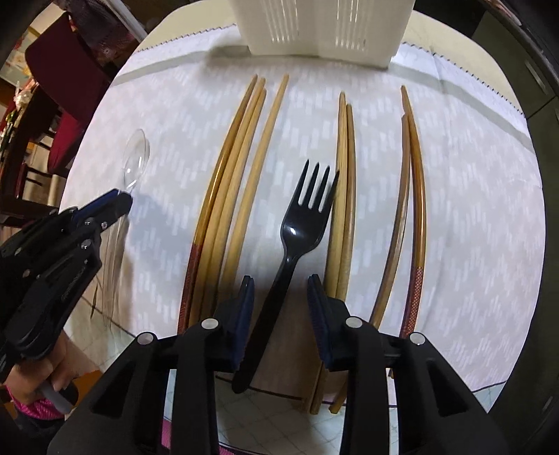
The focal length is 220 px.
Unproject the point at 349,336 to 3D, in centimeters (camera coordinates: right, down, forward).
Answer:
(2.5, 3.7, 6.6)

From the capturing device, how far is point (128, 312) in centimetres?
14.4

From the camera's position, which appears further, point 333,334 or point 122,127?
point 122,127

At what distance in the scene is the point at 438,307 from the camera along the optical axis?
112mm

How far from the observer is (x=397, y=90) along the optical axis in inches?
5.16

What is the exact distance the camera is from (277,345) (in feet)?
0.417

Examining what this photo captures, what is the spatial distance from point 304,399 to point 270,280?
0.310ft

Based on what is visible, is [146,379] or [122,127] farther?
[122,127]

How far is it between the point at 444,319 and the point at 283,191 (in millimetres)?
148

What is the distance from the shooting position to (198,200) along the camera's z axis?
143mm

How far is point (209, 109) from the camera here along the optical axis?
15.1cm

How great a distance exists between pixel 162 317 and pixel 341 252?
138 millimetres

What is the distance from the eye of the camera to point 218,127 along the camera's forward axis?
148 millimetres

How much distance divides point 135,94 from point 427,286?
339 millimetres

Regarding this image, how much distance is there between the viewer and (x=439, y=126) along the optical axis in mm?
123

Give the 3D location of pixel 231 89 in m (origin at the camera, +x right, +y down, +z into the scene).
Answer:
(-0.039, -0.120, 0.151)

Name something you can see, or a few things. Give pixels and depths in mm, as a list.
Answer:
- black fork (307, 209): 131 mm

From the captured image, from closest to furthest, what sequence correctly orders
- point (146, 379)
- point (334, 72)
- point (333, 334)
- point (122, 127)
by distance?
point (146, 379), point (333, 334), point (334, 72), point (122, 127)
